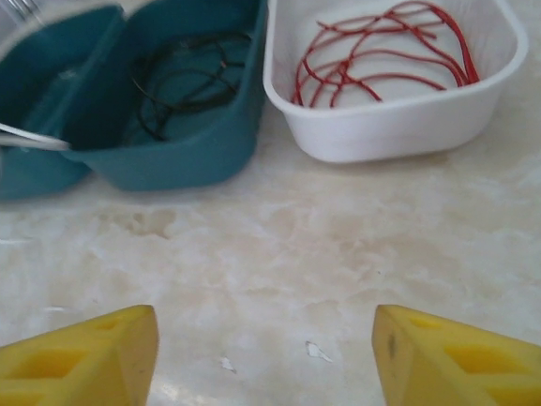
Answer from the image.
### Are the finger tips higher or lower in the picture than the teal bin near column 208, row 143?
lower

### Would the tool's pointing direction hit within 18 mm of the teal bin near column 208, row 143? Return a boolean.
false

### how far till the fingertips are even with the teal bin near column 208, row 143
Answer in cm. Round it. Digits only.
17

